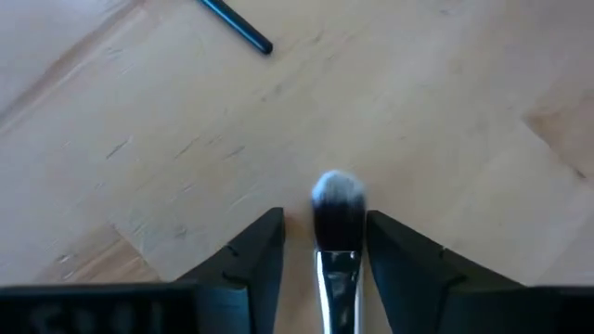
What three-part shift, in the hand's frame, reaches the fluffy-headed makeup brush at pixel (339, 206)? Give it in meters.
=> 0.003 right, 0.009 up, 0.005 back
